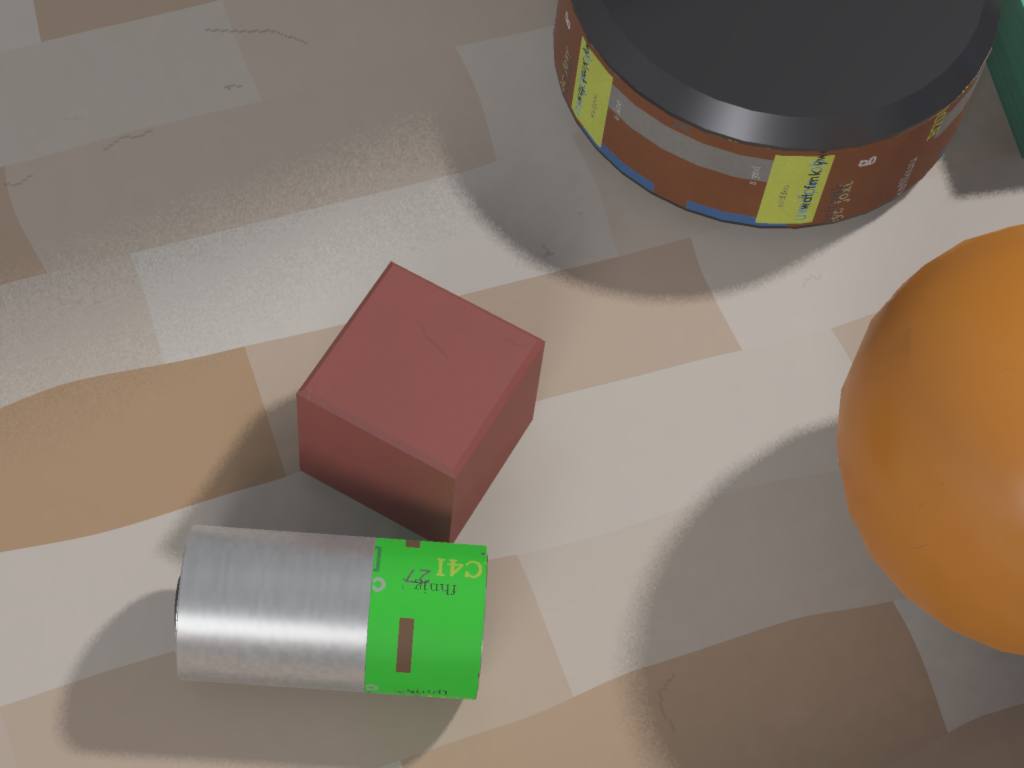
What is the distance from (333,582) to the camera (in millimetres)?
339

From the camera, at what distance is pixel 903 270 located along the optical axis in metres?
0.407

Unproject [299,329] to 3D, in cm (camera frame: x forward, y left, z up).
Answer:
(39.2, 4.0, 1.0)

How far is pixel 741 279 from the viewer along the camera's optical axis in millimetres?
404

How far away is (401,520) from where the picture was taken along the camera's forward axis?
0.371 meters

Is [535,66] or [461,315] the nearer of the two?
[461,315]

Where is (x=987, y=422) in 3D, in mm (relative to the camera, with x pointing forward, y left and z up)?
(321, -73, -6)

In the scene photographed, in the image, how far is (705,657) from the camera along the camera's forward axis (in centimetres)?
36.5

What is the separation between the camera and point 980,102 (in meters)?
0.429

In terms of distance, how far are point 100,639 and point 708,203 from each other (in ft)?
0.462

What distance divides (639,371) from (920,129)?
6.9 centimetres

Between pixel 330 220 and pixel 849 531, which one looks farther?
pixel 330 220

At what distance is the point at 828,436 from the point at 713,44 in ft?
0.249

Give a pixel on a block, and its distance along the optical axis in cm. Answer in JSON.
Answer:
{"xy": [418, 404], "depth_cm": 35.1}

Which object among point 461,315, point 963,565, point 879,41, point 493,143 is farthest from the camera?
point 493,143

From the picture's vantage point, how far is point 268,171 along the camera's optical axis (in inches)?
16.09

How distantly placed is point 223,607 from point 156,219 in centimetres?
9.6

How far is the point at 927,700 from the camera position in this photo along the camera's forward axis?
36.4cm
